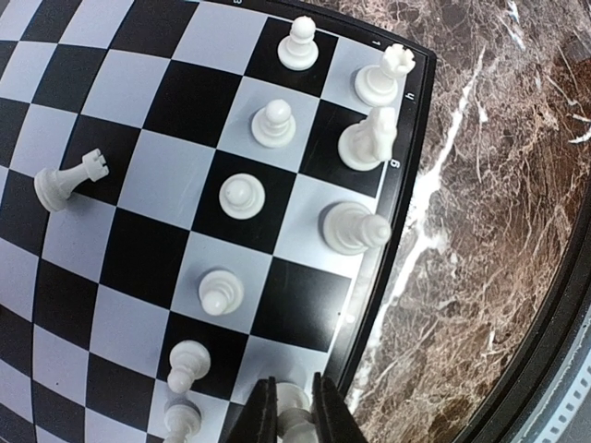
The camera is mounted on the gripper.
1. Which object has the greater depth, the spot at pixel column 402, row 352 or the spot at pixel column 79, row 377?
the spot at pixel column 402, row 352
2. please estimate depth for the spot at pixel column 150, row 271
0.111 meters
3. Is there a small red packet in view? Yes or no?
no
